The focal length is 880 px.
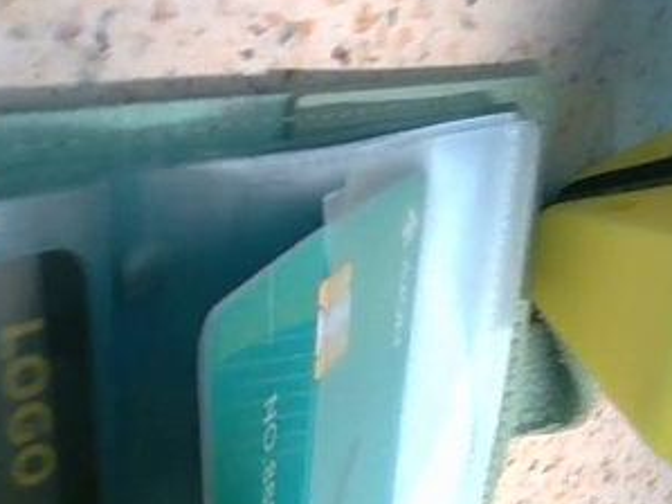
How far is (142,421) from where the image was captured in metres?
0.091

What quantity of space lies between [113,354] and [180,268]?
0.44 inches

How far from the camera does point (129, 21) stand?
0.271ft

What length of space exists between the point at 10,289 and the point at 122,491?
28 mm

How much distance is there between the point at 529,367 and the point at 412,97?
66mm

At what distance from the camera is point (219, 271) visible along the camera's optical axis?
9.3 centimetres

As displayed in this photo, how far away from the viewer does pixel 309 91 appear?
103 millimetres

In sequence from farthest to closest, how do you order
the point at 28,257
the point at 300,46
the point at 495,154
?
the point at 495,154, the point at 300,46, the point at 28,257

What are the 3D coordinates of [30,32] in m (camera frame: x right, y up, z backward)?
(-0.026, 0.019, -0.075)

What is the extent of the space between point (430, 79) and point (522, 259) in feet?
0.123

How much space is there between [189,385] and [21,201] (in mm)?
30

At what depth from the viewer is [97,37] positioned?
80mm

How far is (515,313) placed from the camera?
149mm

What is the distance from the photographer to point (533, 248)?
0.481 feet

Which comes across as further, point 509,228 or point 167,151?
point 509,228

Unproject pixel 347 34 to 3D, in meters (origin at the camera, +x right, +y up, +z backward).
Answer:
(0.001, 0.025, -0.106)

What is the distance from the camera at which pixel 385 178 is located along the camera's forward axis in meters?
0.108

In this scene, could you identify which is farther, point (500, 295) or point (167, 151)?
point (500, 295)

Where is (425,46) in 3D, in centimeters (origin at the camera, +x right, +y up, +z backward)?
(1.1, 2.6, -11.8)

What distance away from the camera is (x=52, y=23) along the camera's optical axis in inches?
3.01

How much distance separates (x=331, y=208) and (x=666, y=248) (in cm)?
4.8

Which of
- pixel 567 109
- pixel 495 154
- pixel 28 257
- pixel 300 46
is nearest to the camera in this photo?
pixel 28 257

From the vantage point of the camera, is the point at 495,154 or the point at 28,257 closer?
the point at 28,257
